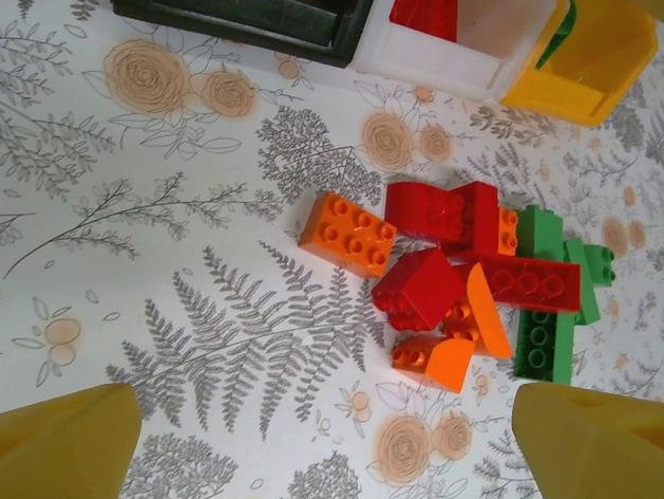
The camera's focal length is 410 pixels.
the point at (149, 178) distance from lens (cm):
20.3
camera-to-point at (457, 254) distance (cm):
26.8
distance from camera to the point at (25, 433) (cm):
7.0
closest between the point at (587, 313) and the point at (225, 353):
point at (225, 353)
